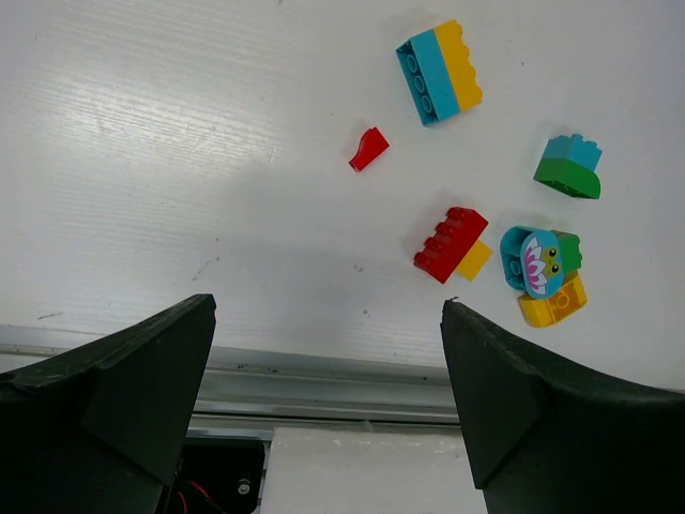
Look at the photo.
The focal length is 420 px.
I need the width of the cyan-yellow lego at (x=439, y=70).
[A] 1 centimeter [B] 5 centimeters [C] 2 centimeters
B
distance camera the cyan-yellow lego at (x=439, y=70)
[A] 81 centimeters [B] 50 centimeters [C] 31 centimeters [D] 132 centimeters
C
